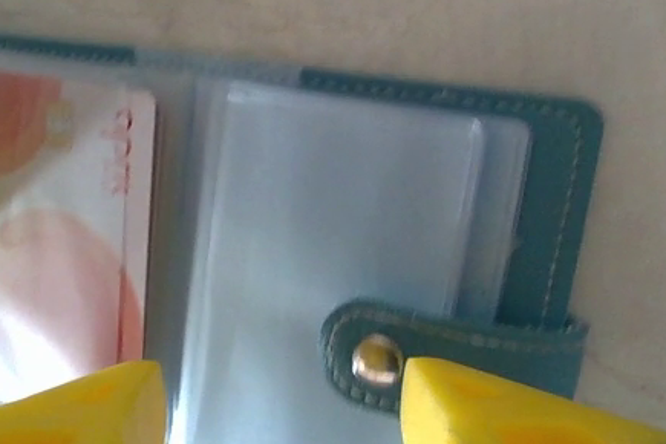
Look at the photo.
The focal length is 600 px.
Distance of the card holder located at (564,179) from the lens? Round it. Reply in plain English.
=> As far as I can tell, the card holder located at (564,179) is 11 cm from the camera.
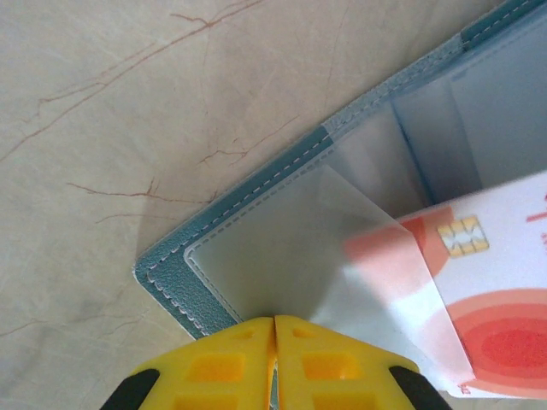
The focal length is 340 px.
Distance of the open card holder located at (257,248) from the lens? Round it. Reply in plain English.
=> As far as I can tell, the open card holder located at (257,248) is 9 cm from the camera.
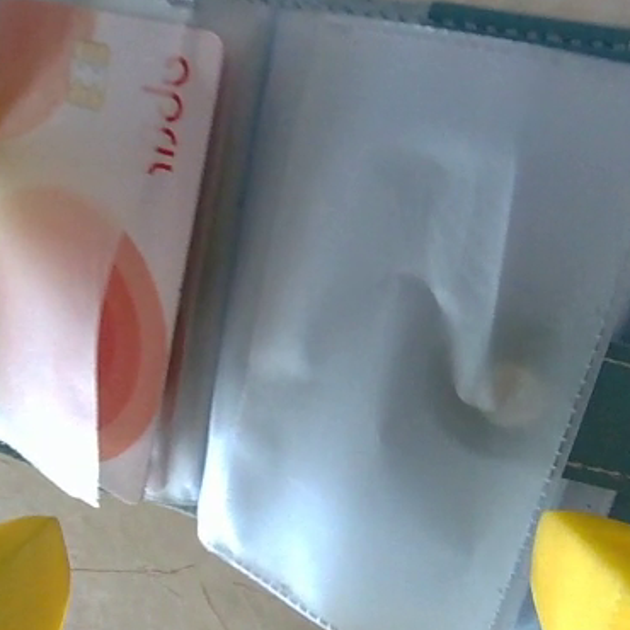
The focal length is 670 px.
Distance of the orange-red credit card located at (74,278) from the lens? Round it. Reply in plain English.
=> As far as I can tell, the orange-red credit card located at (74,278) is 12 cm from the camera.
